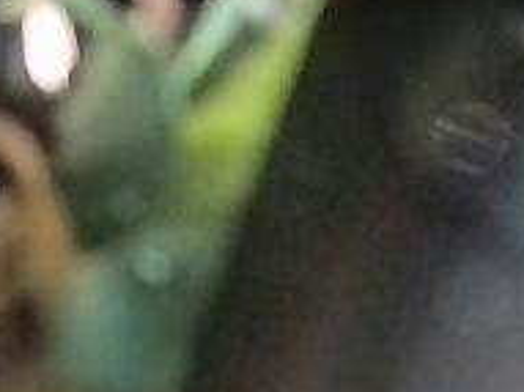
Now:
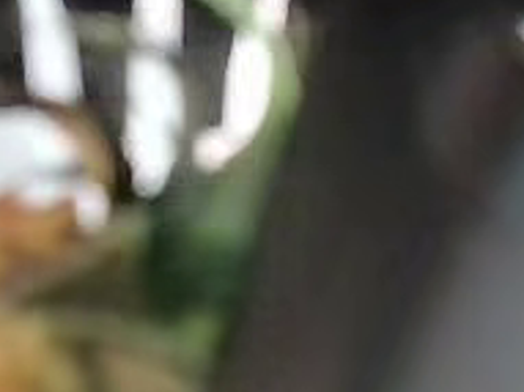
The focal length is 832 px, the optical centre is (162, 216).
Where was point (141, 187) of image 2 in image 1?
moved
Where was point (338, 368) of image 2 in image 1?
on the gripper
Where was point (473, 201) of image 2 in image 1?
on the gripper
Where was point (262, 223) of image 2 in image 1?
on the gripper
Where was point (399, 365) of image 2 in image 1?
on the gripper
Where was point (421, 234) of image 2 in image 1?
on the gripper
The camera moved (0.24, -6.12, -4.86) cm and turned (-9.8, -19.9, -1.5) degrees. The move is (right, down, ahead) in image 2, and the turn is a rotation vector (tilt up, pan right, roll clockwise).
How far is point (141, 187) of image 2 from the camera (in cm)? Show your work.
Match in image 1: it moved, so can't triangulate
Depth by eye ≈ 11.7 cm
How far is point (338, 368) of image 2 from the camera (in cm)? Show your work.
Match in image 1: it moves with the camera, so can't triangulate
Depth by eye ≈ 6.4 cm
